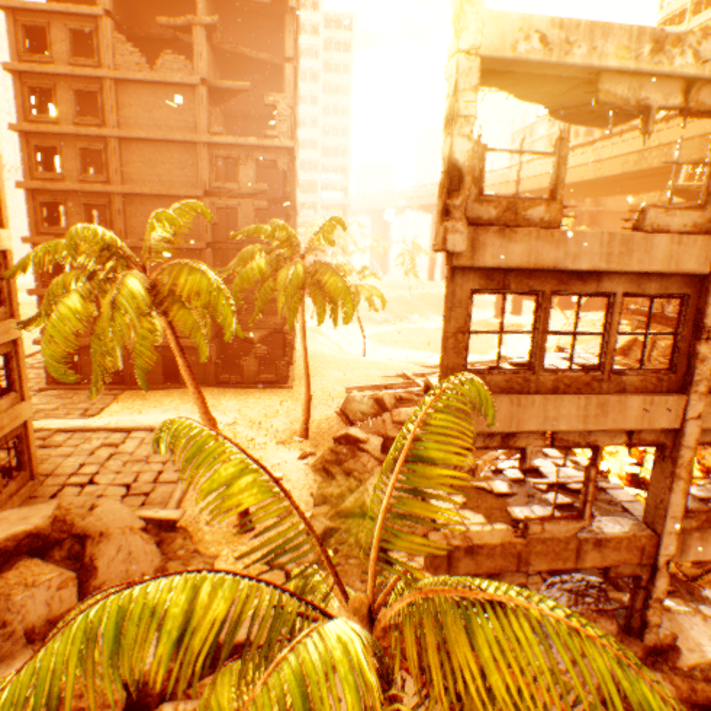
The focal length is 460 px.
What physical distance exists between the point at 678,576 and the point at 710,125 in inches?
1184

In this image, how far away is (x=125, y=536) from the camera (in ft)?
40.4

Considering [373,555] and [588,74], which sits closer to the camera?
[373,555]

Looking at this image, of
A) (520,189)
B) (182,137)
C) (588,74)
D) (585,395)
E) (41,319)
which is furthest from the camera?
(520,189)

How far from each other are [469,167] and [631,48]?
3.22 meters

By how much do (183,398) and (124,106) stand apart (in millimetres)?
17432

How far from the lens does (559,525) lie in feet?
30.8

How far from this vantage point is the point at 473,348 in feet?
183

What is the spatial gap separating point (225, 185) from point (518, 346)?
136ft

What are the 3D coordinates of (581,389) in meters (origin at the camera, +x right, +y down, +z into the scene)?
(4.26, 0.63, 8.69)

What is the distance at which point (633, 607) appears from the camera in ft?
33.3

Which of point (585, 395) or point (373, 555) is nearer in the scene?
point (373, 555)

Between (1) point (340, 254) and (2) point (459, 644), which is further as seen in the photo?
(1) point (340, 254)

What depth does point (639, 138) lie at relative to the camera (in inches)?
1392

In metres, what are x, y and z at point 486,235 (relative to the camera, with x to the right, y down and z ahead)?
(2.20, -2.02, 7.64)

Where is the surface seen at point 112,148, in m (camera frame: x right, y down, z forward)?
(-14.11, -12.08, 26.80)

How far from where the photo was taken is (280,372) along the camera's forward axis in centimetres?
3158

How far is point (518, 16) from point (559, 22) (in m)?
0.67

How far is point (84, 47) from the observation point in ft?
97.0

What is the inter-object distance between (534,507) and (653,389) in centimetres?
361

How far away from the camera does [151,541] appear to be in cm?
1289

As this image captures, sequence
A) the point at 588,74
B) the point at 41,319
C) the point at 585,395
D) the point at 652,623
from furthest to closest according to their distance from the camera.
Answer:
the point at 41,319 → the point at 652,623 → the point at 585,395 → the point at 588,74

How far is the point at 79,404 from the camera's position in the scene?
2769 cm
